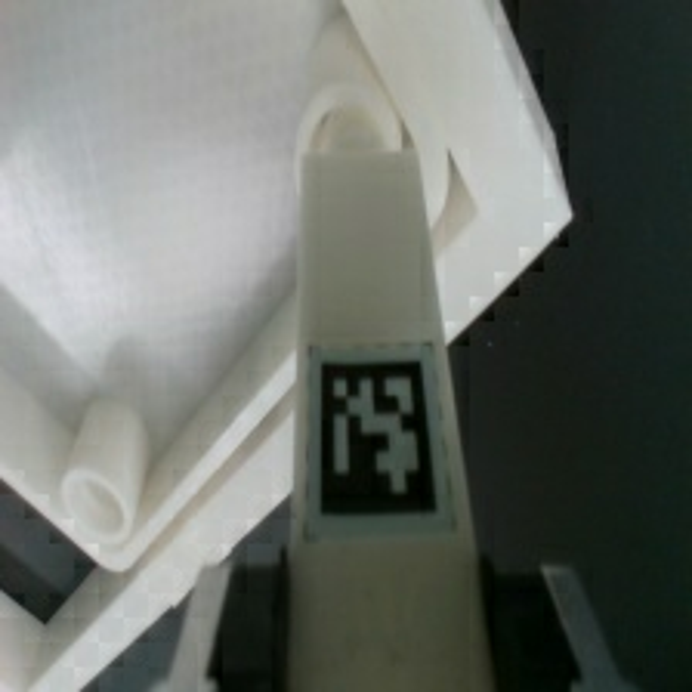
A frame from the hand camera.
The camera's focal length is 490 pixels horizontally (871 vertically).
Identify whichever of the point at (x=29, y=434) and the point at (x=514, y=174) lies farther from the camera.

The point at (x=29, y=434).

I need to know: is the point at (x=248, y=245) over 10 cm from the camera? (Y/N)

Y.

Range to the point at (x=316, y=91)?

12.0 cm.

